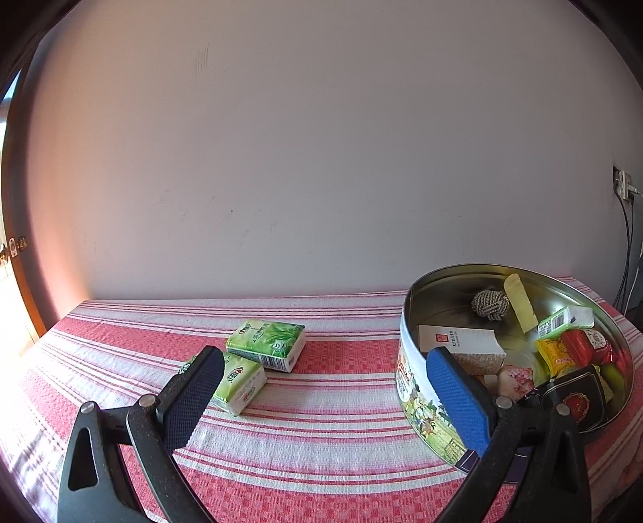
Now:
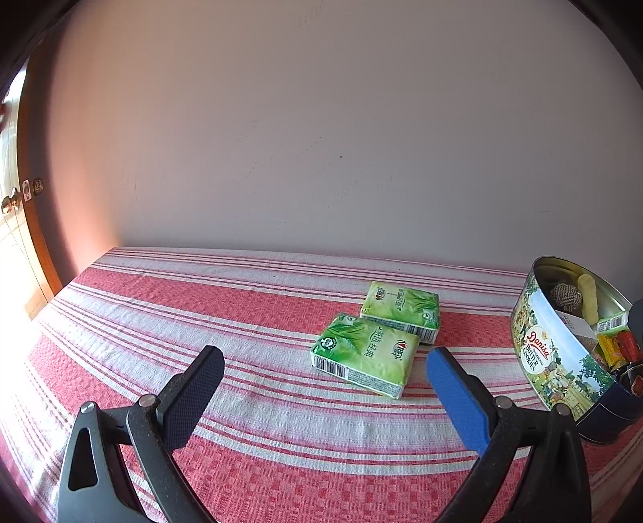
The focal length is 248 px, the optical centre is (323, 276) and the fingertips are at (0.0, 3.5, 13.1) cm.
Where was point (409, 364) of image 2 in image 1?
[242, 387]
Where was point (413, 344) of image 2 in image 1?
[249, 370]
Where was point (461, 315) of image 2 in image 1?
[339, 343]
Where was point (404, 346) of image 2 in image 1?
[239, 371]
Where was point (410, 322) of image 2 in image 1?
[261, 352]
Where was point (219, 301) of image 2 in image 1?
[144, 340]
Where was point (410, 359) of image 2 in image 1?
[242, 382]
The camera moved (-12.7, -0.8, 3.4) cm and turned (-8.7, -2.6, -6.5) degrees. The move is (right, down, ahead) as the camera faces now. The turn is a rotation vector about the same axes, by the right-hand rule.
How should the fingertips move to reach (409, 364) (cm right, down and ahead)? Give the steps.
In image 1: (242, 387)
Lens distortion: too large to triangulate
Estimated depth ≈ 15.6 cm
Right of the camera ≈ 5.9 cm
Down from the camera ≈ 6.1 cm
Offset = (right, down, depth) - fingertips = (5.9, 6.1, 15.6) - (0.0, 3.5, 13.1) = (5.9, 2.6, 2.5) cm
Between the fingers? no
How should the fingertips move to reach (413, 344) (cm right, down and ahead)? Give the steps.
In image 1: (249, 370)
Lens distortion: too large to triangulate
Estimated depth ≈ 17.0 cm
Right of the camera ≈ 6.7 cm
Down from the camera ≈ 5.0 cm
Offset = (right, down, depth) - fingertips = (6.7, 5.0, 17.0) - (0.0, 3.5, 13.1) = (6.7, 1.5, 3.9) cm
Between the fingers? no
